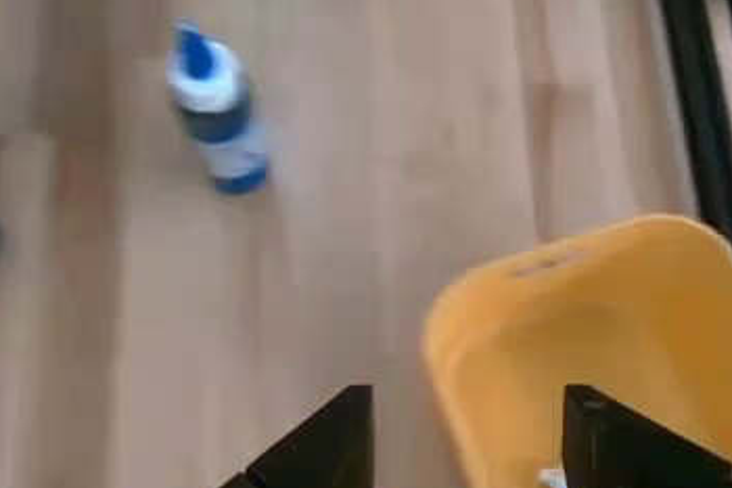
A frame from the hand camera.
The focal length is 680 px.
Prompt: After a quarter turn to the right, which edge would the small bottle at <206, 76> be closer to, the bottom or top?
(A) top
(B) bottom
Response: A

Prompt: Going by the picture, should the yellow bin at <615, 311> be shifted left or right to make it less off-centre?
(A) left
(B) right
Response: A

